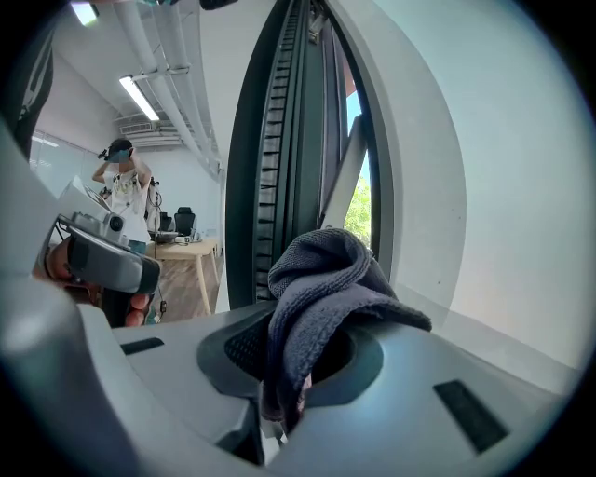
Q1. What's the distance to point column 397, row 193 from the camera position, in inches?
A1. About 6.3 inches from the camera.

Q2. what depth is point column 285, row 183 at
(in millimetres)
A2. The depth is 112 millimetres.

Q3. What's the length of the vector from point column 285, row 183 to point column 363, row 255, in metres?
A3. 0.080 metres

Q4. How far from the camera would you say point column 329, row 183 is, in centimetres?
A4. I'd estimate 16.7 centimetres.

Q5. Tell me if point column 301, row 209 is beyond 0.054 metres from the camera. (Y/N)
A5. Y

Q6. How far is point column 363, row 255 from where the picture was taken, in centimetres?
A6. Roughly 8.5 centimetres.

